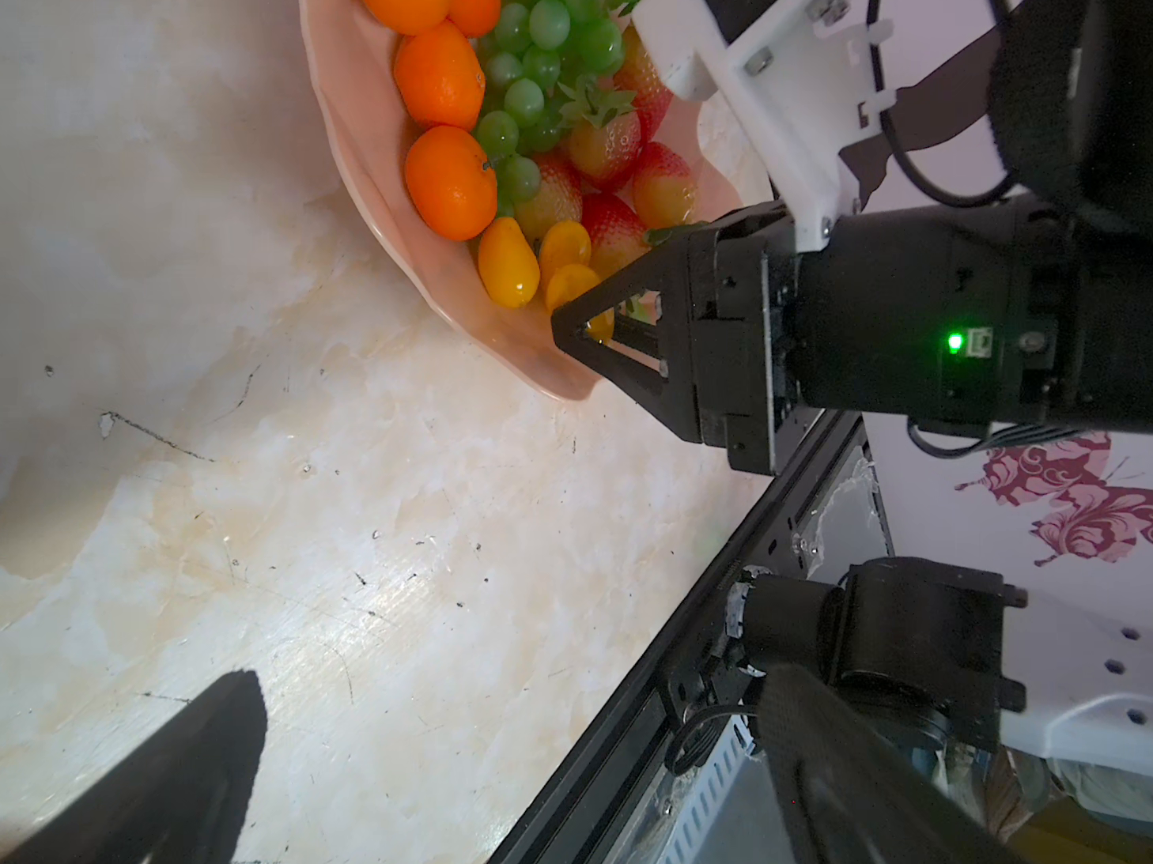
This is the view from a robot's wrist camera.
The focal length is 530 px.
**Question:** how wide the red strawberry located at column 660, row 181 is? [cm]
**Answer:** About 3.1 cm, judging by the image.

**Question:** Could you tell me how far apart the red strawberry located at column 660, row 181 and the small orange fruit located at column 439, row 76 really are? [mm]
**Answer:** Looks like 119 mm.

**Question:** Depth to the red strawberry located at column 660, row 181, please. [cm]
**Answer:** 26.7 cm.

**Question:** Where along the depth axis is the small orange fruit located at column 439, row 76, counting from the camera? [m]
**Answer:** About 0.215 m.

